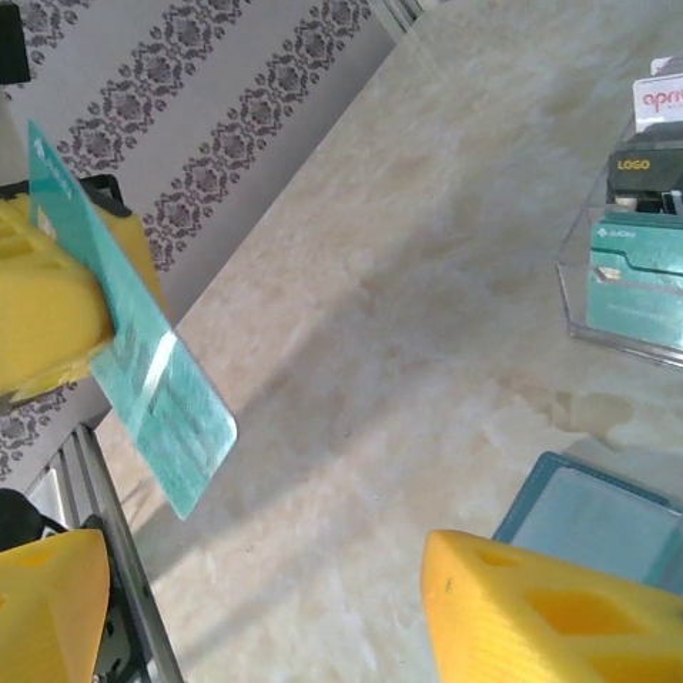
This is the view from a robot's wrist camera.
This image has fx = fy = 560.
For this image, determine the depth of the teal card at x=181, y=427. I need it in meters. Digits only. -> 0.115
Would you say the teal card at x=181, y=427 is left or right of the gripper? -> left
